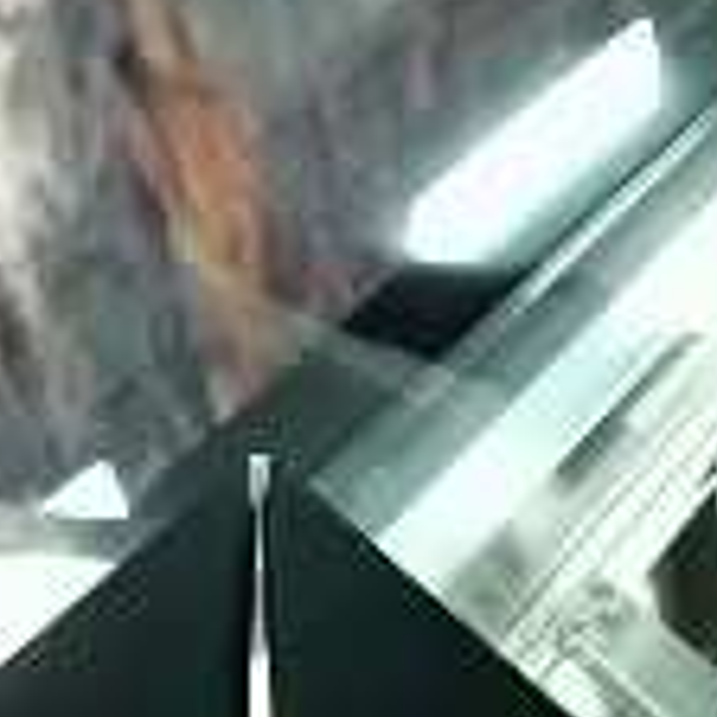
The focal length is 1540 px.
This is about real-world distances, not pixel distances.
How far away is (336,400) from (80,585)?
0.363ft

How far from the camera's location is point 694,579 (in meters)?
0.696

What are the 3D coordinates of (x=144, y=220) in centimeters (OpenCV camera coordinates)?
(-6.2, -4.0, 44.4)

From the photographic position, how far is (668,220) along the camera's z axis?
25.13 inches

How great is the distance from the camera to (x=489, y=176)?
55.6cm

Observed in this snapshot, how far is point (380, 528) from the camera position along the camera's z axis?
0.536 m

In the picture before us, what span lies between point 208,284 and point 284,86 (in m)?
0.066

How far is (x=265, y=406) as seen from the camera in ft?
1.639

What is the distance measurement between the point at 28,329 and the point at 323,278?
115 millimetres

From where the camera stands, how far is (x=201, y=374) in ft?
1.562

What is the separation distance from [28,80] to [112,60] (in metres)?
0.028

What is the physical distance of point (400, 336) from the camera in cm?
54.1

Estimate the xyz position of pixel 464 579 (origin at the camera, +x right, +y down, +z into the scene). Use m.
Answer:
(0.040, 0.083, 0.590)

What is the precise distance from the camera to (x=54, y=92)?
40.9cm

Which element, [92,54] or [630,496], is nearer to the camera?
[92,54]

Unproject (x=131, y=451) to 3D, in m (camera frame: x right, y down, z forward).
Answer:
(-0.069, 0.028, 0.463)

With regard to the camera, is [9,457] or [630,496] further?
[630,496]

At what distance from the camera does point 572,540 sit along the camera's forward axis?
0.631 meters

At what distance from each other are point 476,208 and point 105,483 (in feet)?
0.582

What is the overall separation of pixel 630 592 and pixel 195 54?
30.8cm

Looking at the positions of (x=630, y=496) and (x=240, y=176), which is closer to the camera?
(x=240, y=176)
